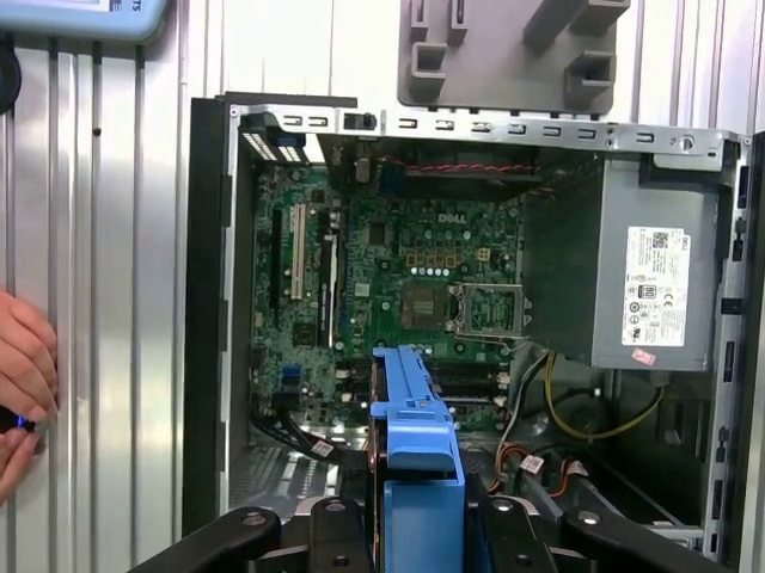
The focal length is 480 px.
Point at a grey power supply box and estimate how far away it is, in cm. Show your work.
Pixel: (619, 267)
Endpoints: (617, 368), (625, 157)
Apparent size = √((625 − 617)² + (368 − 157)²) = 211 px
Actual size ≈ 13.7 cm
Depth = focal length × actual size ÷ apparent size = 480 × 13.7 ÷ 211 = 31.2 cm
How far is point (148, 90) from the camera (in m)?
0.446
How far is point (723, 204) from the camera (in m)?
0.302
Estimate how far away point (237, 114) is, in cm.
28.4
